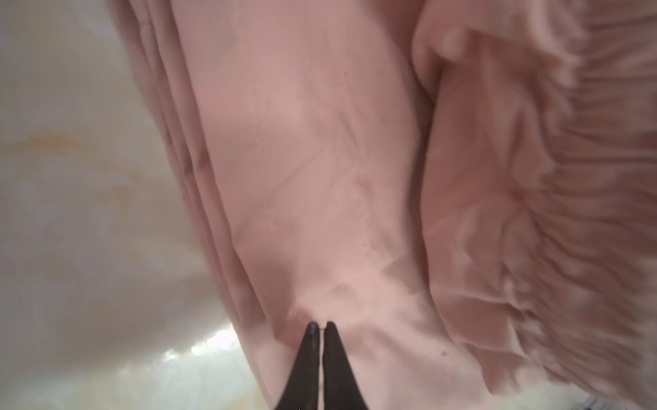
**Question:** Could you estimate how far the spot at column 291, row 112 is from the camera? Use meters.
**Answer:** Around 0.096 m.

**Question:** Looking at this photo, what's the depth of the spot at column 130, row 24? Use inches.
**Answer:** Around 3.4 in.

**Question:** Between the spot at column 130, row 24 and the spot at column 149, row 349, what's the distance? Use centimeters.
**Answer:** Around 12.4 cm.

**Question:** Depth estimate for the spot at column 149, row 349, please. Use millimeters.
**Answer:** Around 100 mm.

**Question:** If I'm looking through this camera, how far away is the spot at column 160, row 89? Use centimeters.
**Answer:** Around 9.2 cm.

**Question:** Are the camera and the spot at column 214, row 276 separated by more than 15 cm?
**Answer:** No.

